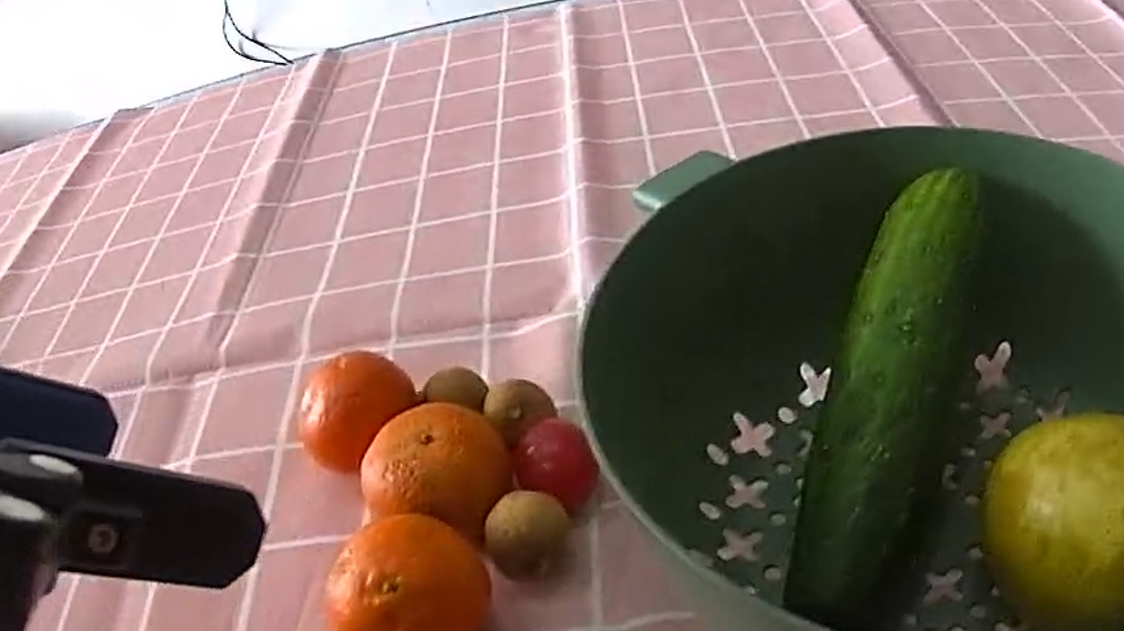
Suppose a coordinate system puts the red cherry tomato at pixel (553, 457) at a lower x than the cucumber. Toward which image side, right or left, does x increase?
right
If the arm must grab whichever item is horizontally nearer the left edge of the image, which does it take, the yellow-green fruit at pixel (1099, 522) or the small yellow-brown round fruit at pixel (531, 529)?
the small yellow-brown round fruit
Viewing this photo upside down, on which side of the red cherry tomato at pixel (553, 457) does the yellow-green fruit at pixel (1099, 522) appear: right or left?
left
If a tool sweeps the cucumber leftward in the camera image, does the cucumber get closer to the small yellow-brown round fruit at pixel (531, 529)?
yes
